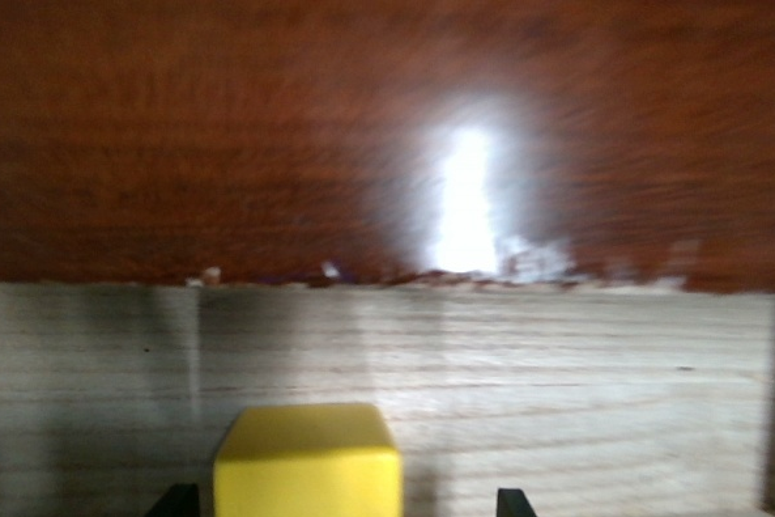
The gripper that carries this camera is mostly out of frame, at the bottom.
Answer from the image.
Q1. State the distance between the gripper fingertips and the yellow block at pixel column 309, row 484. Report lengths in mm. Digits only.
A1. 42

